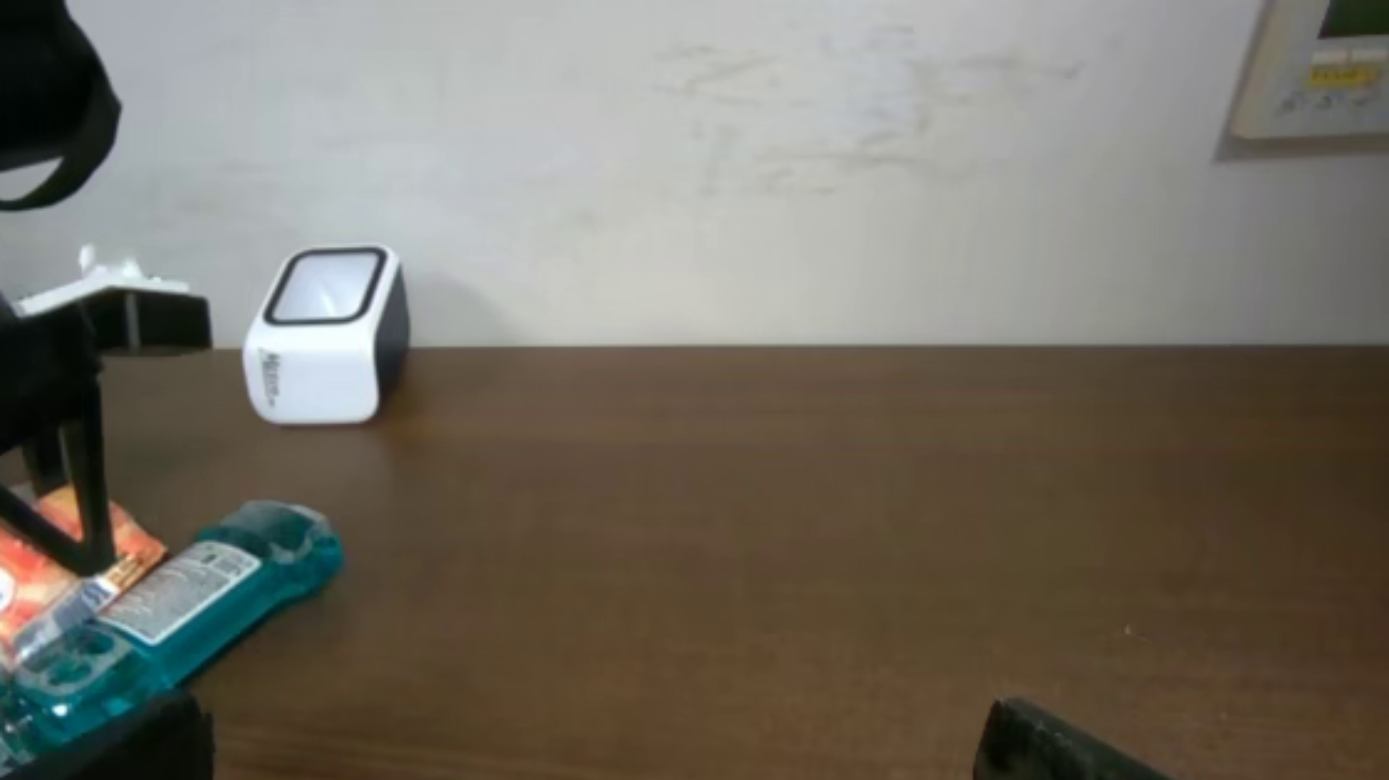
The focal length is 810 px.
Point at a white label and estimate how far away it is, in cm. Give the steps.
Location: (196, 578)
Endpoints: (123, 631), (237, 547)
Apparent size = √((237 - 123)² + (631 - 547)²) = 142 px
True size ≈ 5.7 cm
Distance from the camera = focal length × true size / apparent size = 810 × 5.7 / 142 = 32.5 cm
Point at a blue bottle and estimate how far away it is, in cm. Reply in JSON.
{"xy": [258, 560], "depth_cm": 35.6}
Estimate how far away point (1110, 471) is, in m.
0.439
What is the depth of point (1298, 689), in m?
0.304
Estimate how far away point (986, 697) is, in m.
0.309
